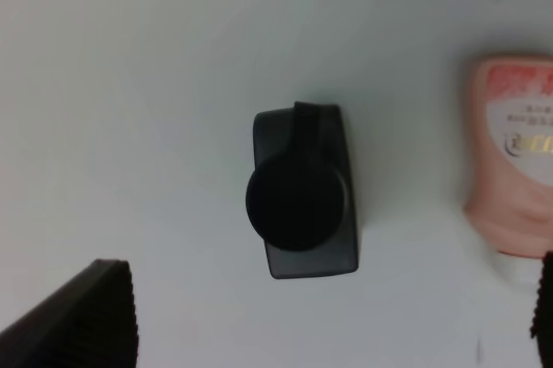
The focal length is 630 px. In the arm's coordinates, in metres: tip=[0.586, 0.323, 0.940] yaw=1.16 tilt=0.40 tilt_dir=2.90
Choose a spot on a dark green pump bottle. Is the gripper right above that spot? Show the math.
Dark green pump bottle: at (303, 194)
Where the gripper would land: (346, 214)
Offset right in the image ≈ -0.013 m
Offset up in the image ≈ 0.007 m
Image right, in the arm's axes = (cos(yaw), sin(yaw)) = (cos(1.16), sin(1.16)) = (0.399, 0.917)
Image up, in the arm's axes = (-sin(yaw), cos(yaw)) = (-0.917, 0.399)
Move = offset right · image right + offset up · image up = -0.013 · (0.399, 0.917) + 0.007 · (-0.917, 0.399) = (-0.012, -0.009) m
Target = tip + move = (0.586, 0.323) + (-0.012, -0.009) = (0.574, 0.314) m
Distance to move = √((-0.012)² + (-0.009)²) = 0.015 m
Lined up (within 0.02 m)? 0.015 < 0.02, so yes
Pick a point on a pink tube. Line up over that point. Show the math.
Pink tube: at (525, 150)
Where the gripper would land: (346, 214)
Offset right in the image ≈ 0.080 m
Offset up in the image ≈ 0.014 m
Image right, in the arm's axes = (cos(yaw), sin(yaw)) = (cos(1.16), sin(1.16)) = (0.399, 0.917)
Image up, in the arm's axes = (-sin(yaw), cos(yaw)) = (-0.917, 0.399)
Move = offset right · image right + offset up · image up = 0.080 · (0.399, 0.917) + 0.014 · (-0.917, 0.399) = (0.019, 0.079) m
Target = tip + move = (0.586, 0.323) + (0.019, 0.079) = (0.605, 0.402) m
Distance to move = √(0.019² + 0.079²) = 0.081 m
Lined up already (within 0.02 m)? 0.081 ≥ 0.02, so no
